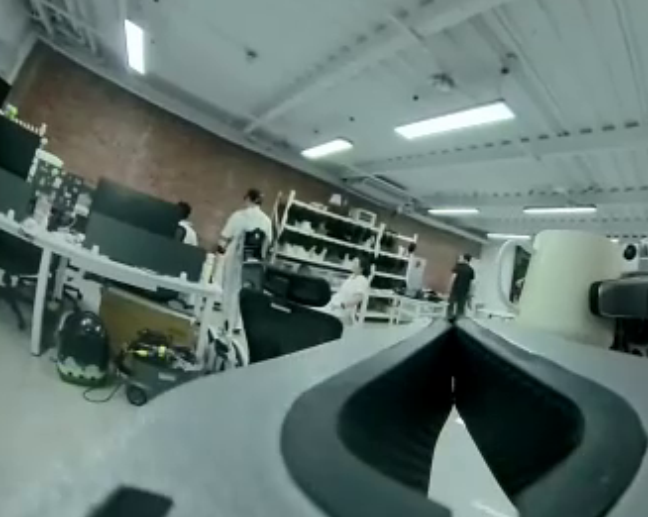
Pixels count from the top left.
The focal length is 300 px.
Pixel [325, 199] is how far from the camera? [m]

5.93

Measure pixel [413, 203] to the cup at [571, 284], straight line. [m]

5.14

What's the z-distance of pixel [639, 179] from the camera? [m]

2.48

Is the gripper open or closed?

Closed, with the tips together

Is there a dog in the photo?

No, there is no dog in view.

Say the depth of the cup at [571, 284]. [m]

0.18

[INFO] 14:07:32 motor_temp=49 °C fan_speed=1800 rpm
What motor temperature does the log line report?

The log line reports a motor temperature of 49 °C.

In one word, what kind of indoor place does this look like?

Office

